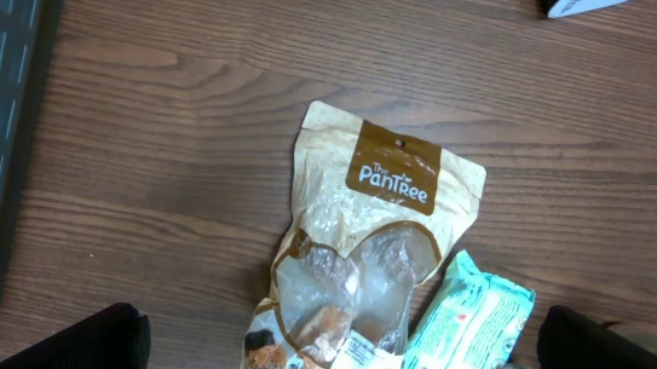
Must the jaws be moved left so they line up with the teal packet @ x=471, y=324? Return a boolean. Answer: false
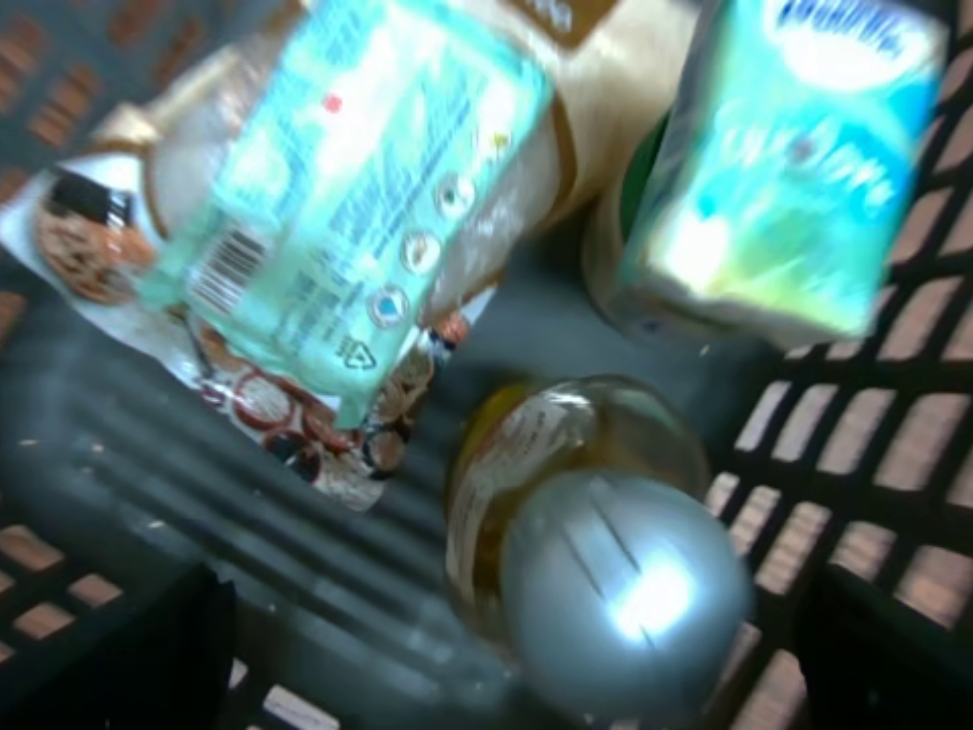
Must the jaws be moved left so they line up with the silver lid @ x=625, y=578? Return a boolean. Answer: false
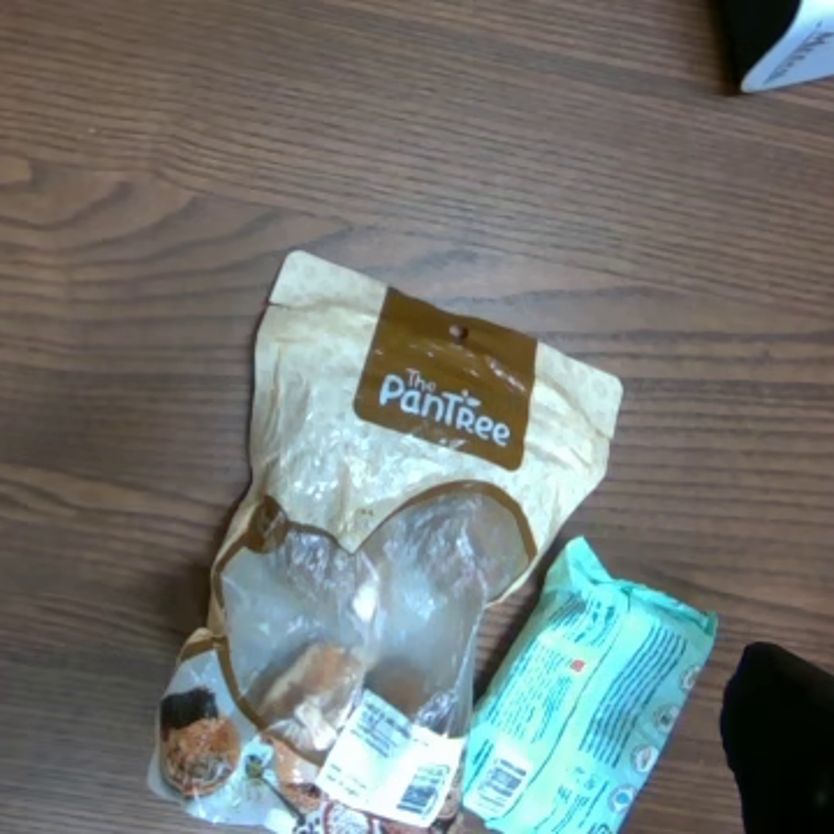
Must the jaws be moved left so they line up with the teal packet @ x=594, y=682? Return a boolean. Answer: false
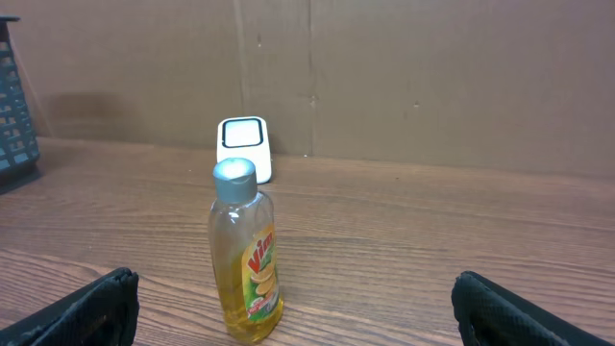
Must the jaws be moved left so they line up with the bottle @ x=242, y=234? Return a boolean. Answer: true
